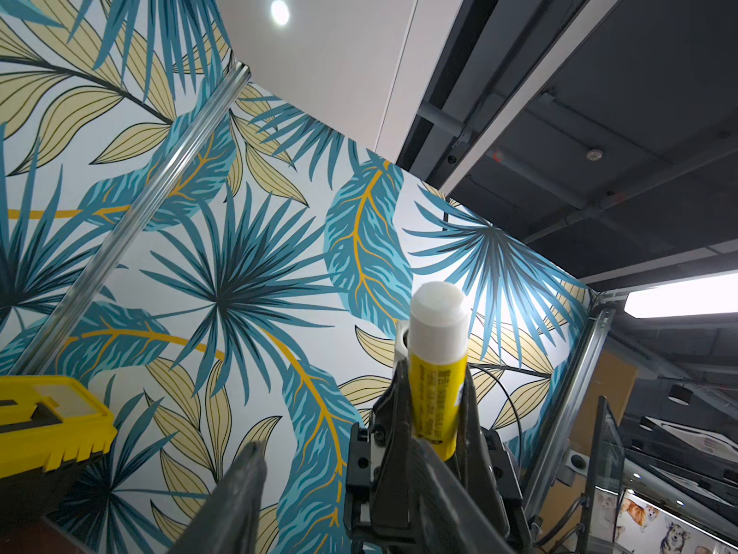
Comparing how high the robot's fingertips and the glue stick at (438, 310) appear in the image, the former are lower.
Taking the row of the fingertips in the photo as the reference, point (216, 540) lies below it.
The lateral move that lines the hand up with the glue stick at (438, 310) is 0.04 m right.
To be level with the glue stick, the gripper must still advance 0.04 m.
